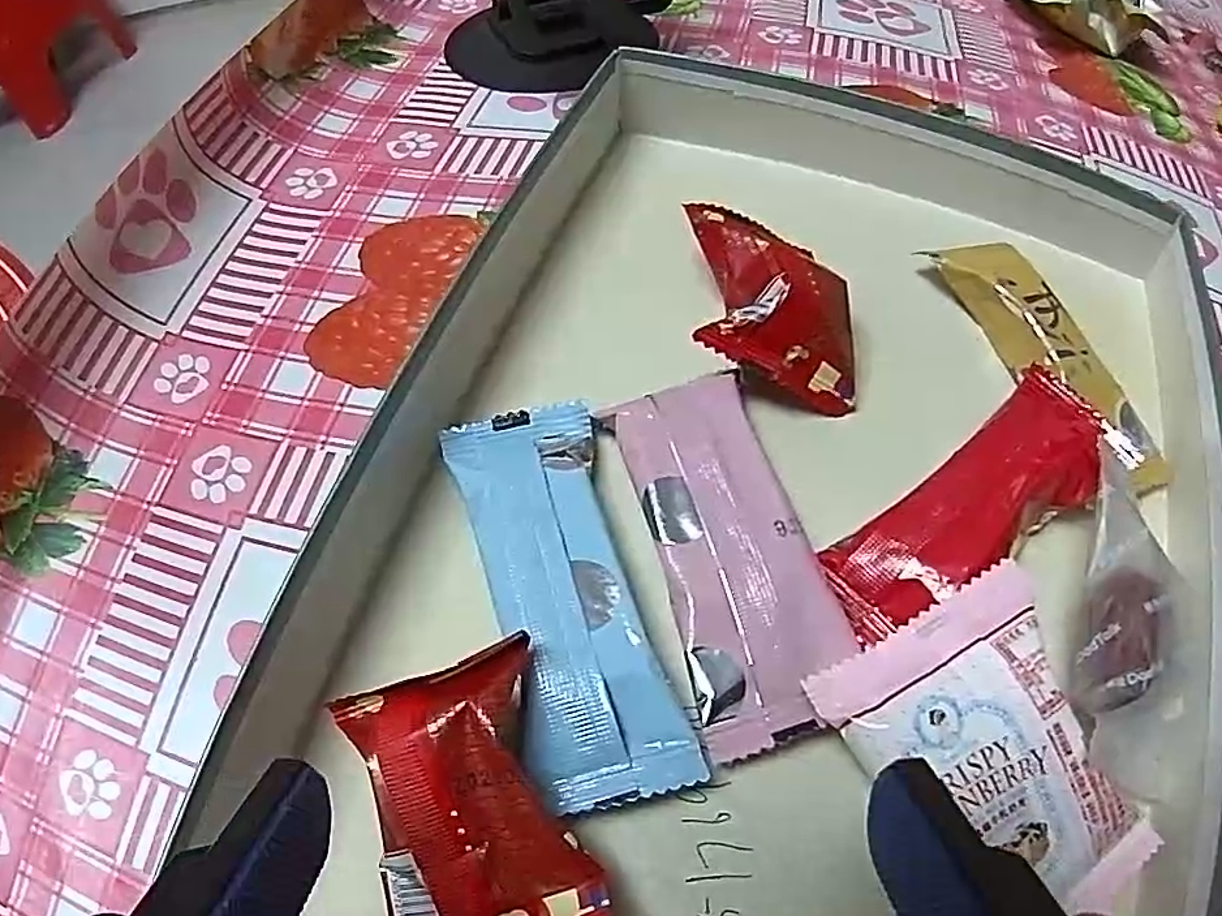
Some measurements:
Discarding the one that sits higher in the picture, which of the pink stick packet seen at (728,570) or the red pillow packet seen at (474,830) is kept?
The red pillow packet.
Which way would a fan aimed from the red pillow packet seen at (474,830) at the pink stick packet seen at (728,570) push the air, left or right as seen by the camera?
Right.
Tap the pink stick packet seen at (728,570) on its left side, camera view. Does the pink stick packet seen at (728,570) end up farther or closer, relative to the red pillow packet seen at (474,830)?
Farther.
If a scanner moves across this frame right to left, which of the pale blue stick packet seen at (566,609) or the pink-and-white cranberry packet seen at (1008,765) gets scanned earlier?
The pink-and-white cranberry packet.
